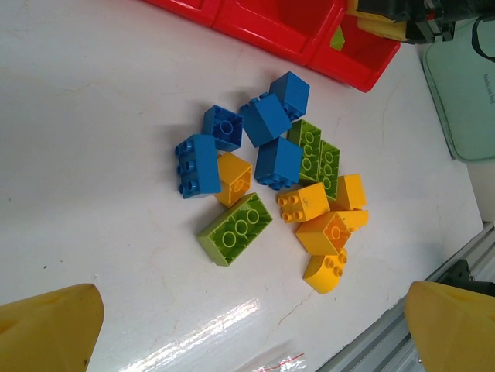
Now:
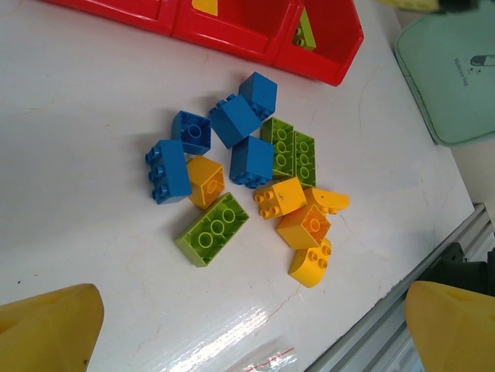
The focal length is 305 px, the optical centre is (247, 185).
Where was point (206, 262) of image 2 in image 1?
[228, 261]
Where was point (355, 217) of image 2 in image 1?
[370, 226]
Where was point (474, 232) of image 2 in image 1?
[481, 251]
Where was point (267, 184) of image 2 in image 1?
[293, 187]
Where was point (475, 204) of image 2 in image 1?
[484, 222]
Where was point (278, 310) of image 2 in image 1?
[290, 314]
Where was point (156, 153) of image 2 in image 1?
[189, 147]
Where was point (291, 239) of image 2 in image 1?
[309, 244]
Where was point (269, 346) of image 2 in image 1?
[279, 349]
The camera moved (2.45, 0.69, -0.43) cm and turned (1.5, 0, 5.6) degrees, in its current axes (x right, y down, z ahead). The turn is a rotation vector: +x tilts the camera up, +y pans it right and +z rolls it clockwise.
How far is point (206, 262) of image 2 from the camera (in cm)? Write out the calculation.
In image 1: (228, 261)
Lens distortion: small
Without the rotation = (228, 261) rotated by (-1.5, 0, -5.6) degrees = (236, 271)
Parallax in x = 236 − 206 = 30 px
Pixels from centre = 236 − 247 = -11 px
Depth = (focal length × move right − pixels from centre × move ahead) ÷ parallax = (305 × 2.45 − (-11) × (-0.43)) ÷ 30 = (747.25 − 4.73) ÷ 30 = 742.52 ÷ 30 = 24.8 cm
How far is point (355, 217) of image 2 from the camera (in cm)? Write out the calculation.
In image 1: (370, 226)
Lens distortion: small
Without the rotation = (370, 226) rotated by (-1.5, 0, -5.6) degrees = (374, 222)
Parallax in x = 374 − 355 = 19 px
Pixels from centre = 374 − 247 = 127 px
Depth = (focal length × move right − pixels from centre × move ahead) ÷ parallax = (305 × 2.45 − 127 × (-0.43)) ÷ 19 = (747.25 − (-54.61)) ÷ 19 = 801.86 ÷ 19 = 42.2 cm
